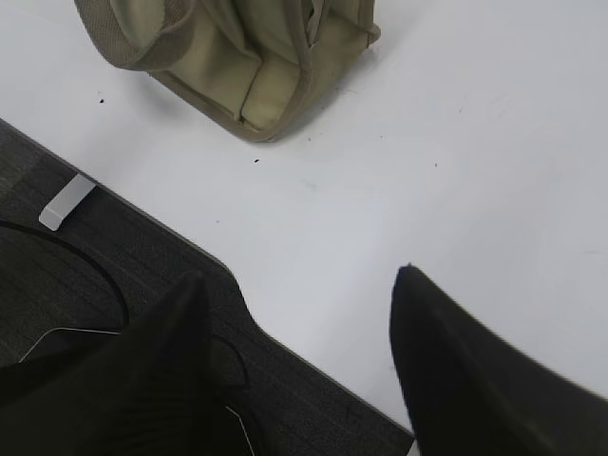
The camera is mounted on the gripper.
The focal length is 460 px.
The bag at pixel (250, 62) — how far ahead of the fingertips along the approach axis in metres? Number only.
0.250
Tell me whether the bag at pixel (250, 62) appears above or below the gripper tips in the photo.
above
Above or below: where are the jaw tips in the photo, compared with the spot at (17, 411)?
above
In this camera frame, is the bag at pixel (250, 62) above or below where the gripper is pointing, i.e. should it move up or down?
up
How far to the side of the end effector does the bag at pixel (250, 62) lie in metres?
0.032 to the left
